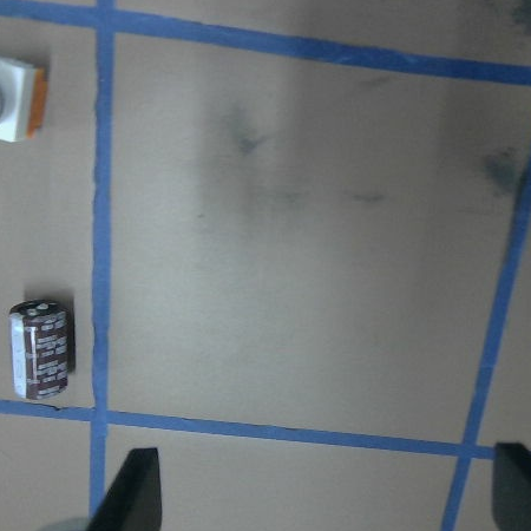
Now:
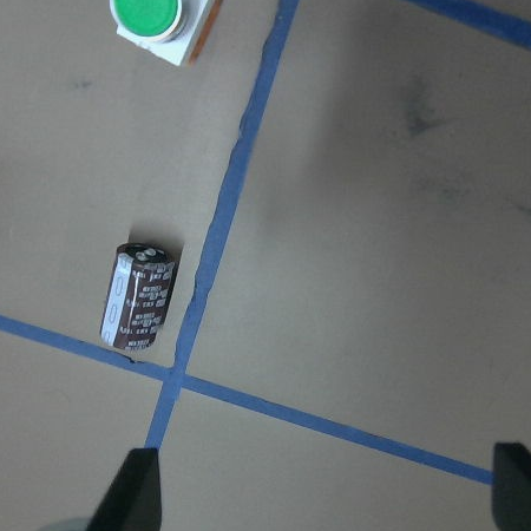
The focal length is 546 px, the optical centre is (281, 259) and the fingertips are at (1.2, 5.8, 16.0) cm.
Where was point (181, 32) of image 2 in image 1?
[0, 115]
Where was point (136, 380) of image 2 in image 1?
[65, 426]
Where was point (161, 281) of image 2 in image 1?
[55, 330]
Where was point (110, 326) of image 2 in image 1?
[19, 380]
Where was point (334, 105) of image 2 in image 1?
[170, 144]
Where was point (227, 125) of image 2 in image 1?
[81, 182]
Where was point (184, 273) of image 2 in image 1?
[81, 318]
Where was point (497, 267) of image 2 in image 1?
[353, 253]
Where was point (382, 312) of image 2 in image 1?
[266, 315]
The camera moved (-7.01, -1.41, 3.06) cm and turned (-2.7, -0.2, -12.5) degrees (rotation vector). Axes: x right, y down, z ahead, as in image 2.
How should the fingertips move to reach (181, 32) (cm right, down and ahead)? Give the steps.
Same point in image 1: (0, 115)
Lens distortion: small
Without the rotation = (0, 115) rotated by (2.7, 0.2, 12.5) degrees = (39, 29)
Disparity in x = 39 − 181 = -142 px
Pixels from centre = 39 − 281 = -242 px
Depth = (focal length × move right − pixels from centre × move ahead) ÷ disparity = (546 × (-7.01) − (-242) × 3.06) ÷ (-142) = (-3827.46 − (-740.52)) ÷ (-142) = -3086.94 ÷ (-142) = 21.7 cm
Right of the camera = (x − centre x) × depth ÷ focal length = (181 − 281) × 21.7 ÷ 546 = -4.0 cm
Down from the camera = (y − centre y) × depth ÷ focal length = (32 − 259) × 21.7 ÷ 546 = -9.0 cm
From the fingertips = (right, down, depth) − fingertips = (-4.0, -9.0, 21.7) − (1.2, 5.8, 16.0) = (-5.2, -14.8, 5.7) cm
Between the fingers? no
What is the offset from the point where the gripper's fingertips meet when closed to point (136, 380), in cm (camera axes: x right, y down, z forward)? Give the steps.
Same point in image 1: (65, 426)
Lens distortion: small
Without the rotation = (65, 426) rotated by (2.7, 0.2, 12.5) degrees = (42, 349)
Disparity in x = 42 − 136 = -94 px
Pixels from centre = 42 − 281 = -239 px
Depth = (focal length × move right − pixels from centre × move ahead) ÷ disparity = (546 × (-7.01) − (-239) × 3.06) ÷ (-94) = (-3827.46 − (-731.34)) ÷ (-94) = -3096.12 ÷ (-94) = 32.9 cm
Right of the camera = (x − centre x) × depth ÷ focal length = (136 − 281) × 32.9 ÷ 546 = -8.7 cm
Down from the camera = (y − centre y) × depth ÷ focal length = (380 − 259) × 32.9 ÷ 546 = 7.3 cm
From the fingertips = (right, down, depth) − fingertips = (-8.7, 7.3, 32.9) − (1.2, 5.8, 16.0) = (-9.9, 1.5, 16.9) cm
Between the fingers? no
